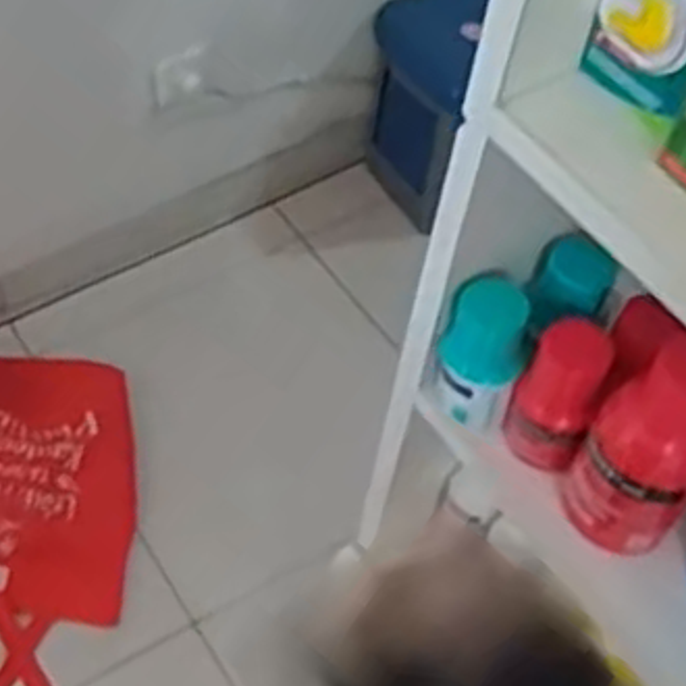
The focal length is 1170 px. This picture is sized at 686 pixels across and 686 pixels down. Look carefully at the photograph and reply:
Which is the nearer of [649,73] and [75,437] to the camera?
[649,73]

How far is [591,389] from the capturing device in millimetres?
605

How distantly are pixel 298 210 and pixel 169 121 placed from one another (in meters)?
0.310

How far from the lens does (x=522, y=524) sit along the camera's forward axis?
78.5 centimetres

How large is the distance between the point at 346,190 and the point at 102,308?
1.449 feet

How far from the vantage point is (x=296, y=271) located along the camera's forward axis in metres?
1.878

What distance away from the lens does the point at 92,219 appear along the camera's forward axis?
1.785 metres

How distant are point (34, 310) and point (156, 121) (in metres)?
0.358

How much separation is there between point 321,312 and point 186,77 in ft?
1.478

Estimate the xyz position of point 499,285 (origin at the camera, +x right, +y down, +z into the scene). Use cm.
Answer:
(7.9, -3.0, 61.1)

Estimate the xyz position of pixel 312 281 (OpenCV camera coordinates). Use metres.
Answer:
(-0.050, -0.099, 1.879)

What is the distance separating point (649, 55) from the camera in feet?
1.617

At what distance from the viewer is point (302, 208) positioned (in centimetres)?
193.0

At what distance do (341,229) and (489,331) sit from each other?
50.65 inches

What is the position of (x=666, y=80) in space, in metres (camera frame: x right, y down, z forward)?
(0.130, -0.107, 0.491)

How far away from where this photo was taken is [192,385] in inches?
73.64

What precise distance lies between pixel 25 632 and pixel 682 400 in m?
1.123

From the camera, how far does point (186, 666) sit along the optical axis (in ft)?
4.771

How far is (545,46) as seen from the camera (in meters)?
0.505
